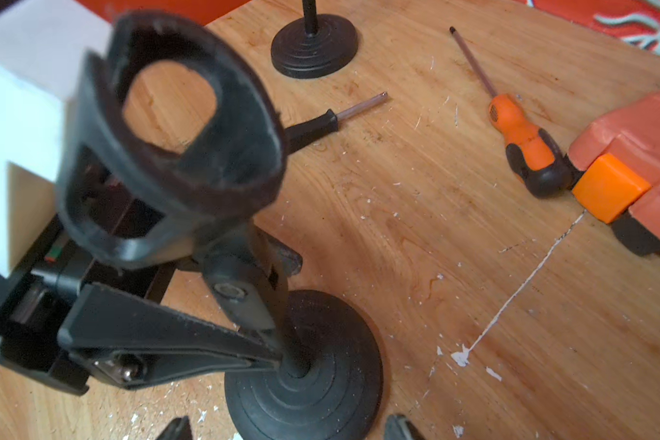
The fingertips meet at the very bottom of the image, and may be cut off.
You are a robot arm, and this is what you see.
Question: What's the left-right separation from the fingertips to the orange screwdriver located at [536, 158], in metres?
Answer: Right 0.194 m.

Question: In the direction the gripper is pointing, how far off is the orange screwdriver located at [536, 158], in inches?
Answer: 7.9 in.

